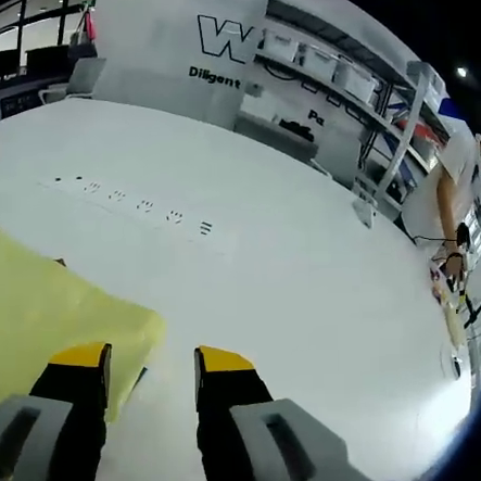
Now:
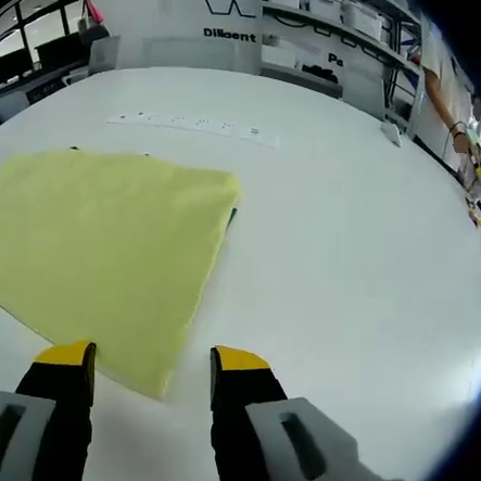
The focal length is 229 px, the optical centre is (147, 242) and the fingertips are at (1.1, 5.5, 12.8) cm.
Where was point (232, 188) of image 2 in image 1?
[151, 334]
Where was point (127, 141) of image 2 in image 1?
[51, 221]
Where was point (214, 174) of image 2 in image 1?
[132, 310]
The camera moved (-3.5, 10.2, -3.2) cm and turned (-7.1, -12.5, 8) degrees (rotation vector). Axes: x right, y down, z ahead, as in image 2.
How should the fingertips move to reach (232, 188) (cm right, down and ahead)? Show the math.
Match in image 1: (151, 334)
Lens distortion: too large to triangulate
Depth by eye ~ 20.4 cm
Right of the camera ~ 8.1 cm
Down from the camera ~ -5.2 cm
From the fingertips = (right, down, depth) - fingertips = (8.1, -5.2, 20.4) - (1.1, 5.5, 12.8) = (7.0, -10.7, 7.6) cm
Between the fingers? no
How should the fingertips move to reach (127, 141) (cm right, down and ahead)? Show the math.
Match in image 1: (51, 221)
Lens distortion: too large to triangulate
Depth by eye ~ 30.2 cm
Right of the camera ~ -2.9 cm
Down from the camera ~ -14.4 cm
From the fingertips = (right, down, depth) - fingertips = (-2.9, -14.4, 30.2) - (1.1, 5.5, 12.8) = (-4.0, -19.9, 17.4) cm
Between the fingers? no
